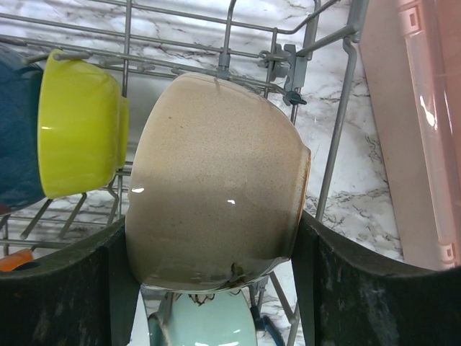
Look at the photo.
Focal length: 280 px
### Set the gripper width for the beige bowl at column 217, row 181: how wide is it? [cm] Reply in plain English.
The beige bowl at column 217, row 181 measures 6.9 centimetres across.

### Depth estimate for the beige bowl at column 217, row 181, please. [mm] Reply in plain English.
The depth of the beige bowl at column 217, row 181 is 104 millimetres.

